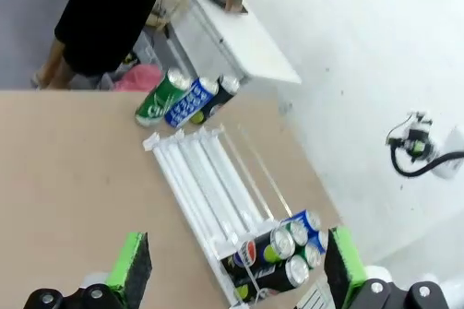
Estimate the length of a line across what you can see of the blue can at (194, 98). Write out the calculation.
True span ≈ 13.5 cm
Edge pixels: (171, 126), (210, 80)
Apparent span = √((210 − 171)² + (126 − 80)²) = 60 px
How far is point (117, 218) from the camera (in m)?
0.528
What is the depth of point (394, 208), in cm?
167.8
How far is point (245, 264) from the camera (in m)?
0.546
